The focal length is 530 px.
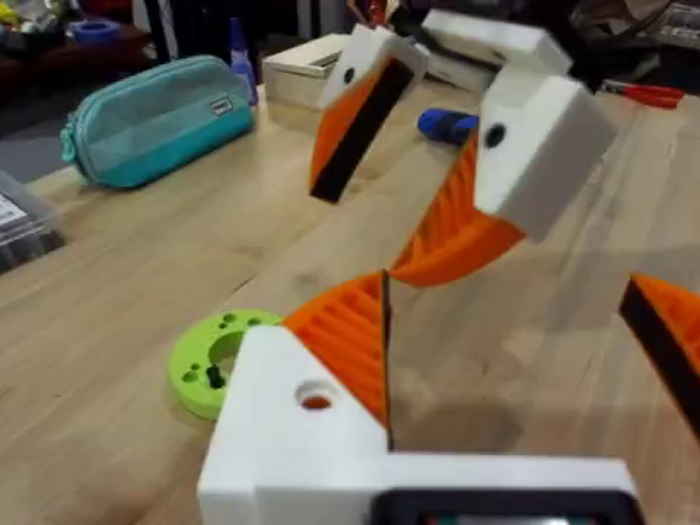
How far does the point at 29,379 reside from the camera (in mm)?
379

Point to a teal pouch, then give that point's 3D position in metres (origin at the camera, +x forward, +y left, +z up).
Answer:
(158,118), at (0.612, 0.214, 0.161)

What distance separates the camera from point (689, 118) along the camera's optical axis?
74.0cm

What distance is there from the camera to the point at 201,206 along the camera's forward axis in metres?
0.56

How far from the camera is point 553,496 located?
0.09 m

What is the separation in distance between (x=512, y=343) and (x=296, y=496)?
1.055 ft

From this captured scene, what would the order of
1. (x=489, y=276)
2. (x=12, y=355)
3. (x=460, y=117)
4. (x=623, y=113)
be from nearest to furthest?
(x=12, y=355) → (x=489, y=276) → (x=460, y=117) → (x=623, y=113)

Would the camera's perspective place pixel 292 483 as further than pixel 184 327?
No

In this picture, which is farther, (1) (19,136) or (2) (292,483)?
(1) (19,136)

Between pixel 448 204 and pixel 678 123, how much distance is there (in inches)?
26.92

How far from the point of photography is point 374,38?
0.29 meters

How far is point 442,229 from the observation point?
22.5 cm

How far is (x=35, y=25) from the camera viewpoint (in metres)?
1.38

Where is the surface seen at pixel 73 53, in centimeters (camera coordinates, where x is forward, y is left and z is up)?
(140.7, 70.4, 53.5)

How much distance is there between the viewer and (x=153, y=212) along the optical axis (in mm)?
555

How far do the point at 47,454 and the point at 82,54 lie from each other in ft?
4.51

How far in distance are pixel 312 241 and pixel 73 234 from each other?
23.0 cm

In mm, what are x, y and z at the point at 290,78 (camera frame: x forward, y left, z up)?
(776, 84, 266)
